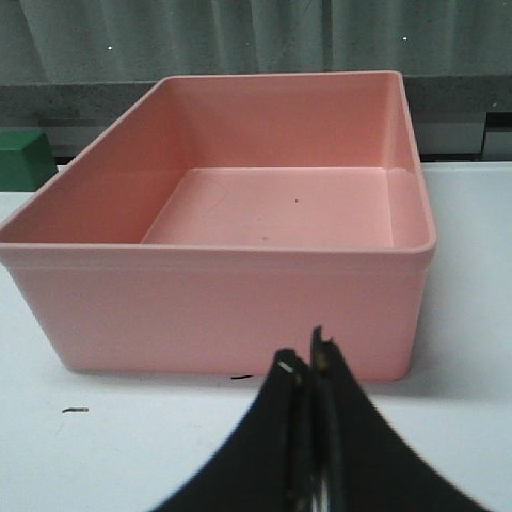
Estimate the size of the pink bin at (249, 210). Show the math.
Physical span ≈ 24.0 cm
Edges: (0, 225), (433, 225)
Span in the image = 433 - 0 = 433 px
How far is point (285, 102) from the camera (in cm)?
53.7
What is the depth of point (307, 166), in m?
0.575
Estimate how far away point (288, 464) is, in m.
0.072
